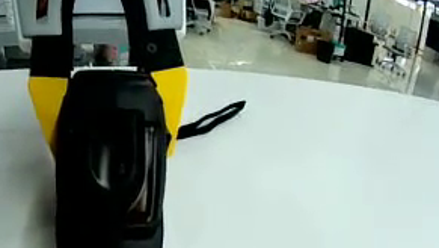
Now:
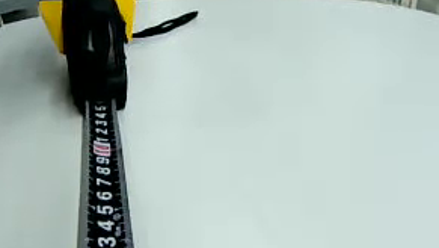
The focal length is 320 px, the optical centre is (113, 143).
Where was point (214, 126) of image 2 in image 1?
out of view
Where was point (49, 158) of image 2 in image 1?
out of view
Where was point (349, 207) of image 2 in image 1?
out of view
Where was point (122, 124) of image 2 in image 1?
out of view
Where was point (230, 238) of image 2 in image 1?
out of view
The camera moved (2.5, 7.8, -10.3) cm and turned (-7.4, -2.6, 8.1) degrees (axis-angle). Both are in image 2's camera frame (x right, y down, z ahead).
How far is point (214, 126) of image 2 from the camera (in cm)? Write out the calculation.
Match in image 1: out of view, so can't triangulate
Depth by eye ~ 21.7 cm
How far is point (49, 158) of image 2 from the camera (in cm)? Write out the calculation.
Match in image 1: out of view, so can't triangulate
Depth by eye ~ 21.3 cm
